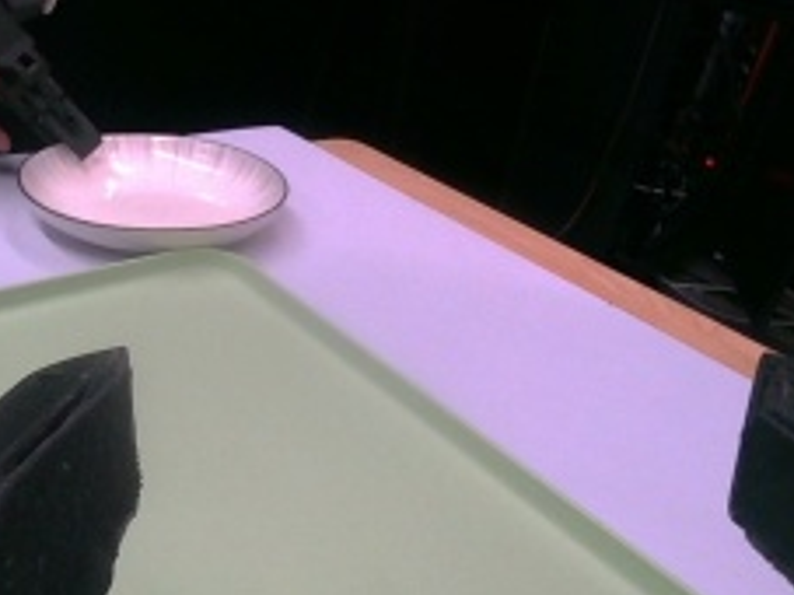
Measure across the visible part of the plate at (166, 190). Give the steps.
Actual span ~ 17.9 cm
Edges: (26, 192), (285, 192)
Apparent span = 285 - 26 = 259 px
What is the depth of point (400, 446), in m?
0.363
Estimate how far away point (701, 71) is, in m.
2.147
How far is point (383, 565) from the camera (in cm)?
30.1
